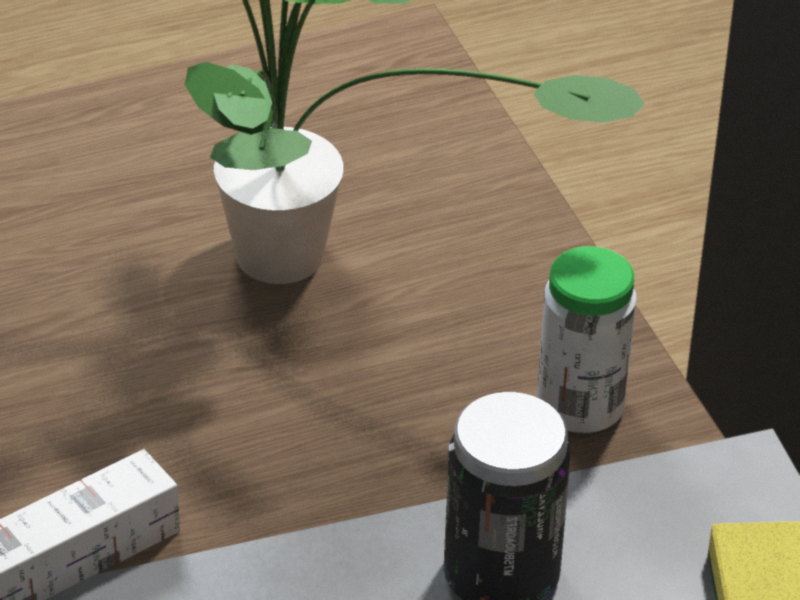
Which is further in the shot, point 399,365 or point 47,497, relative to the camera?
point 399,365

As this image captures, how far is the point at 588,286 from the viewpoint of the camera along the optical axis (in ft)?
5.849

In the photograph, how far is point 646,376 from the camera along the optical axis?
1901 millimetres

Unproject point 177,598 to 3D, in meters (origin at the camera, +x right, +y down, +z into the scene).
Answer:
(-0.141, 0.189, 1.743)

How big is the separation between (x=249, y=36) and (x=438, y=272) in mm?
1323

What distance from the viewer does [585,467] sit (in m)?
1.836

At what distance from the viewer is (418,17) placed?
7.211 ft

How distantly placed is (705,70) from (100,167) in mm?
1312

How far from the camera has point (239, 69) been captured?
1.802 m

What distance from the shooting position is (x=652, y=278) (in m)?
2.950

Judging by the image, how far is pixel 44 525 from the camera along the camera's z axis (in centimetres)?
172.7

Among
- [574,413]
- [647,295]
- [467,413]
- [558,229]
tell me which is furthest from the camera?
[647,295]

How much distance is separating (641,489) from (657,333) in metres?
1.076

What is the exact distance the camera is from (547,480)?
166.6 centimetres

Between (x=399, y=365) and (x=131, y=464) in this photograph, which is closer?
(x=131, y=464)

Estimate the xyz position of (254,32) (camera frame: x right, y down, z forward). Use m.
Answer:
(-0.098, -0.181, 1.858)

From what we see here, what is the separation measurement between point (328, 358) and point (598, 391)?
20.0 cm

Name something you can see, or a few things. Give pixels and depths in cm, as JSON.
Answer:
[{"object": "jar", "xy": [587, 337], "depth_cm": 179.1}]
